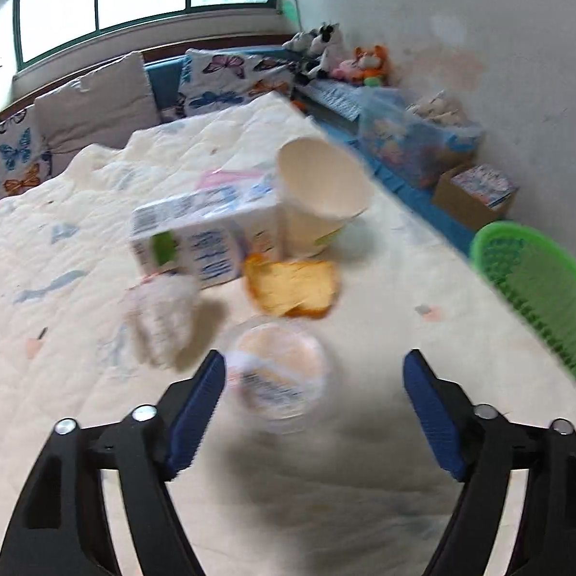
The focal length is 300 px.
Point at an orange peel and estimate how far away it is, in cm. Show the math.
Location: (293, 287)
Edges: (244, 282), (338, 292)
Size in pixels = √((338 − 244)² + (292 − 282)²) = 95 px
True size ≈ 6.9 cm
Depth = focal length × true size / size in pixels = 300 × 6.9 / 95 = 21.8 cm
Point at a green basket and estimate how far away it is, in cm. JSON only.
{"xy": [553, 297], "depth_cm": 39.3}
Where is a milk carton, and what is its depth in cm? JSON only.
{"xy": [201, 243], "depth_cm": 19.2}
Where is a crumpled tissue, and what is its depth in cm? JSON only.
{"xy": [164, 321], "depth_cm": 15.6}
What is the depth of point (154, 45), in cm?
131.4
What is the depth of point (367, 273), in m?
0.249
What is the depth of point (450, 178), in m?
0.867
